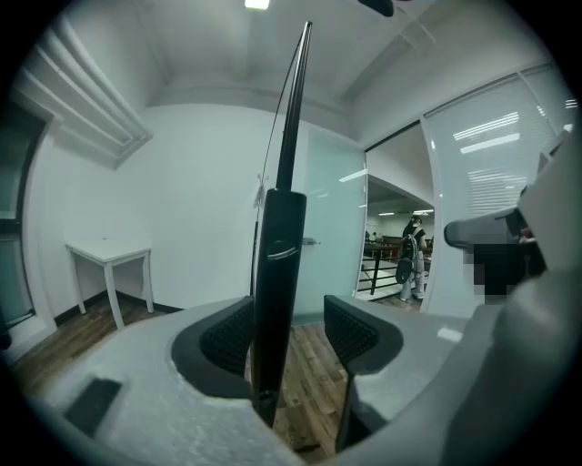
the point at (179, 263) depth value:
119 centimetres
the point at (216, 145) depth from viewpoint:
124 centimetres
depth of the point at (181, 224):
119 centimetres
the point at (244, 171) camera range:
133 centimetres
